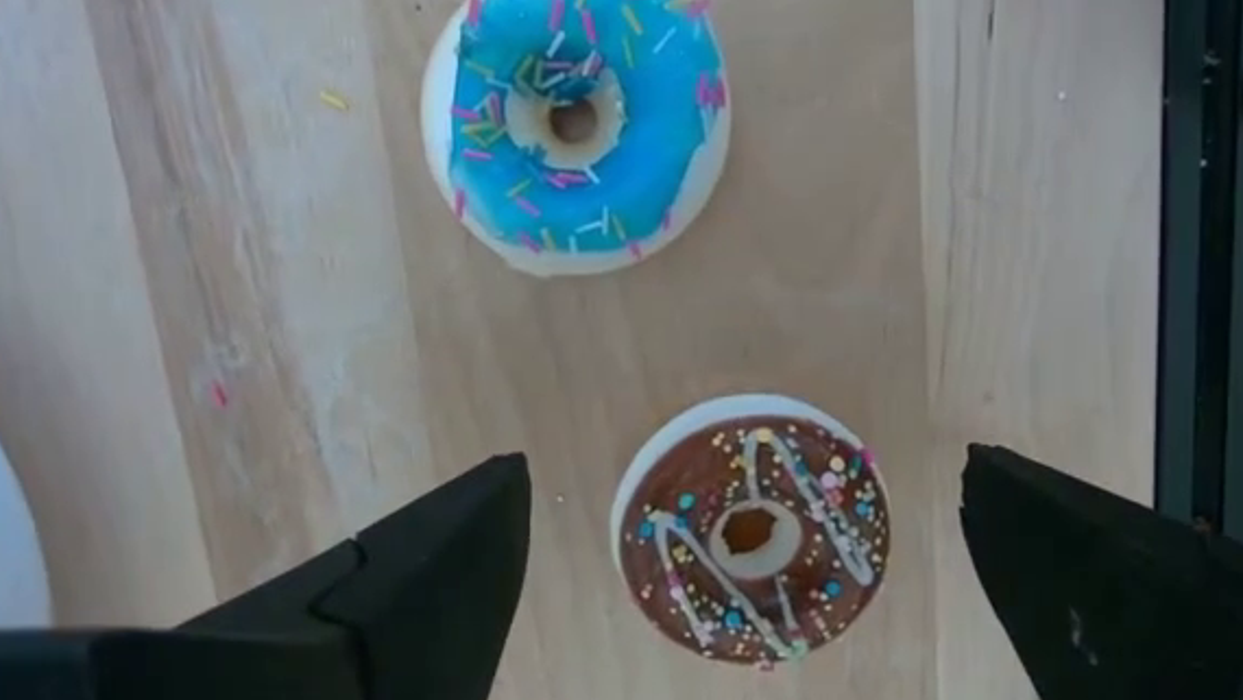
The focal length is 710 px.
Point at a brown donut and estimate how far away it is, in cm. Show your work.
Pixel: (749, 568)
Opposite edges: (635, 600), (877, 479)
Size in pixels = √((877 - 635)² + (600 - 479)²) = 271 px
True size ≈ 4.6 cm
Distance from the camera = focal length · true size / size in pixels = 710 · 4.6 / 271 = 12.1 cm
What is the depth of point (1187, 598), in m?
0.064
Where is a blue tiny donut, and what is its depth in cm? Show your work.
Pixel: (574, 86)
Opposite edges: (421, 114), (729, 114)
Size in pixels = 729 - 421 = 308 px
True size ≈ 4.8 cm
Distance from the camera = focal length · true size / size in pixels = 710 · 4.8 / 308 = 11.1 cm
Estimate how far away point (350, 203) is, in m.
0.125
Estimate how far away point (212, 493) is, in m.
0.133
